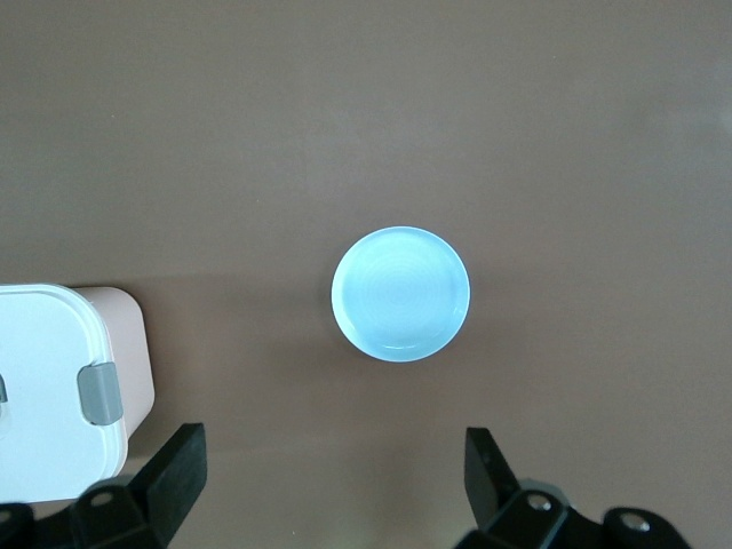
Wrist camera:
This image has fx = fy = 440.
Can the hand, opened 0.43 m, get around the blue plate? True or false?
true
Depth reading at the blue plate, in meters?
The camera is separated from the blue plate by 0.604 m.
